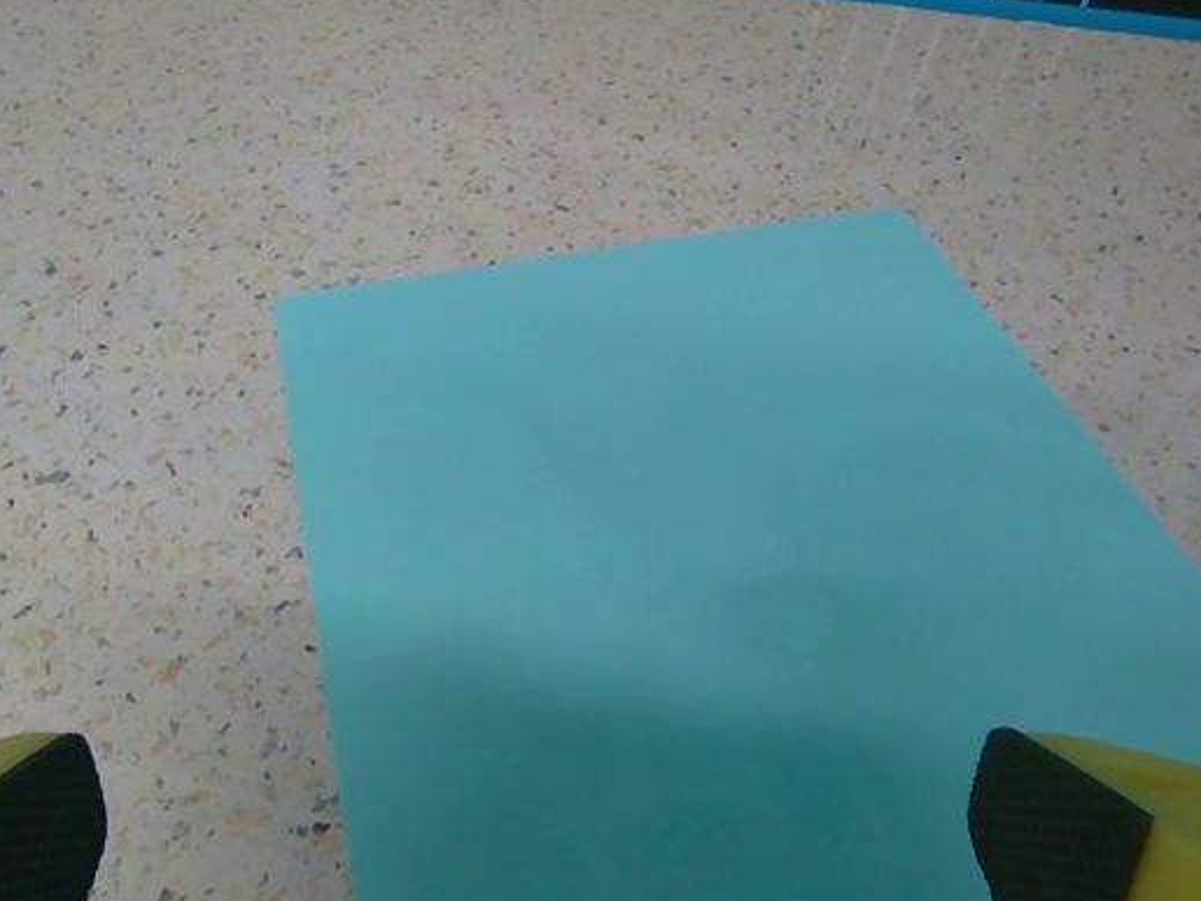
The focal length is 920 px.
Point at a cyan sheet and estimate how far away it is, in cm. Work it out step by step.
Position in the image: (707, 573)
Edges: (325, 683), (1188, 559)
Apparent size = √((1188 − 325)² + (683 − 559)²) = 872 px
Real size ≈ 19.1 cm
Distance = focal length × real size / apparent size = 920 × 19.1 / 872 = 20.2 cm
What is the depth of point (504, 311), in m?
0.246
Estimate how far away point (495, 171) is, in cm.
28.6
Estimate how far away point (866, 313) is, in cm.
25.1
